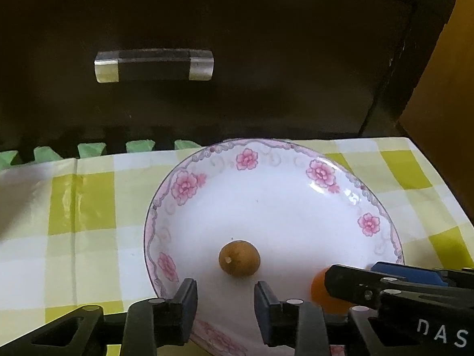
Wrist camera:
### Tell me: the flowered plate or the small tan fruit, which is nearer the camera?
The small tan fruit

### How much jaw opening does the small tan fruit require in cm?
2.7 cm

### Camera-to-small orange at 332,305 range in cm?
17.6 cm

